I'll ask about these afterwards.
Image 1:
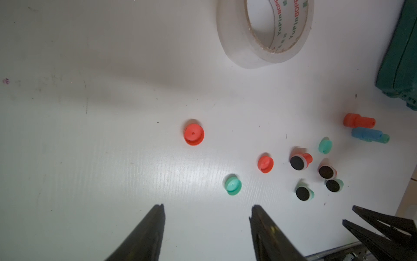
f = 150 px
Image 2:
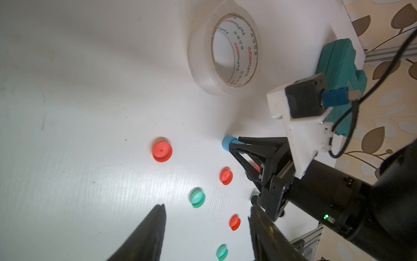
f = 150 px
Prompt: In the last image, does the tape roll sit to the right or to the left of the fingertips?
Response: right

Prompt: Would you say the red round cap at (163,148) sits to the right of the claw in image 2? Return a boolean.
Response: false

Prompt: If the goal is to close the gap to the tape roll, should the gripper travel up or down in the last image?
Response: up

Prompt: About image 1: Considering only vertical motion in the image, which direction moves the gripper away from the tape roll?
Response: down

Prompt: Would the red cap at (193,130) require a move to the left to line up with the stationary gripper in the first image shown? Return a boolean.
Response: false

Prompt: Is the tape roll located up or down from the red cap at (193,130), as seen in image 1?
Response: up

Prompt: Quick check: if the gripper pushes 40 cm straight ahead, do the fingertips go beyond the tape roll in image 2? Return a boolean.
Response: true

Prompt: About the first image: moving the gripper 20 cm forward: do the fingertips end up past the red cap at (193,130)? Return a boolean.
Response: true

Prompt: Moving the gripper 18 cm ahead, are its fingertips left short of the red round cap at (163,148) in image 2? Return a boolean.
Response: false

